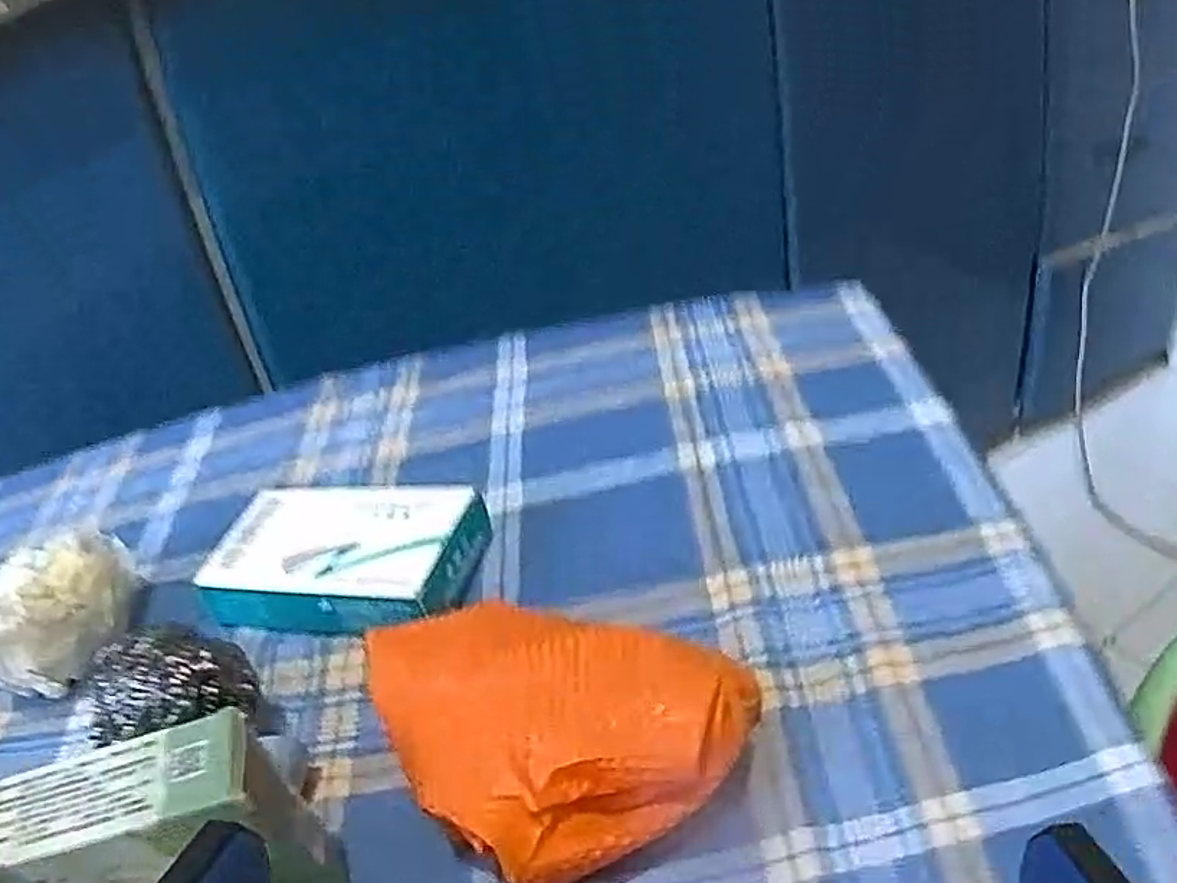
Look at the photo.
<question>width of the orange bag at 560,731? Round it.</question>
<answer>8 cm</answer>
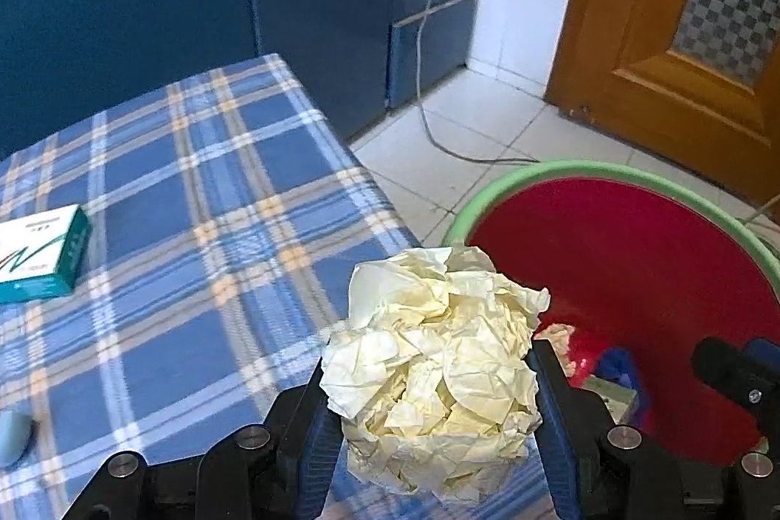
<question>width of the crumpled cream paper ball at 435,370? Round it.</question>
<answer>5 cm</answer>
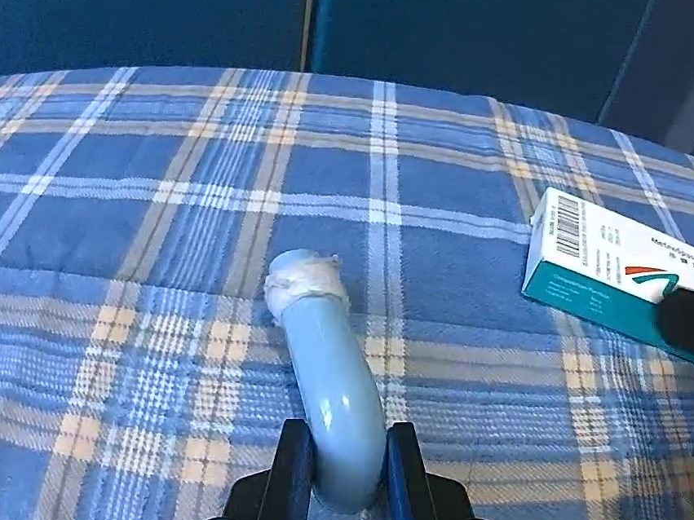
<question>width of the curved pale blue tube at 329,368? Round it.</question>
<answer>2 cm</answer>
